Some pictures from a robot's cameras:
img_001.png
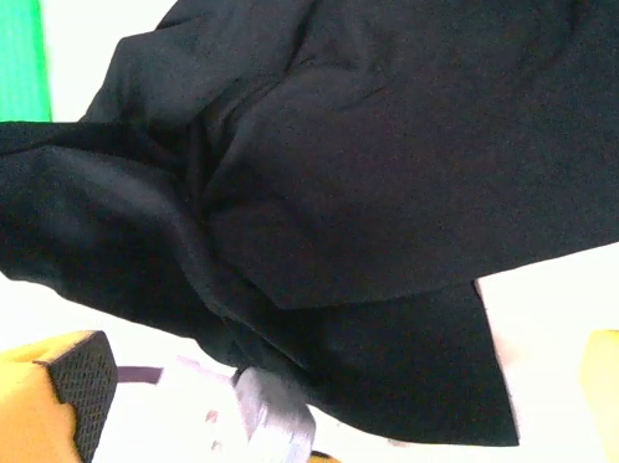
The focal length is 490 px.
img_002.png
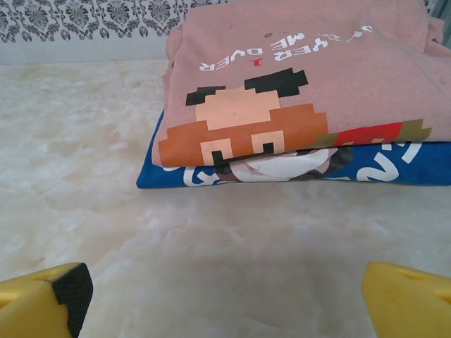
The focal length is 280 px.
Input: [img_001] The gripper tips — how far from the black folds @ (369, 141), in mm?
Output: 227 millimetres
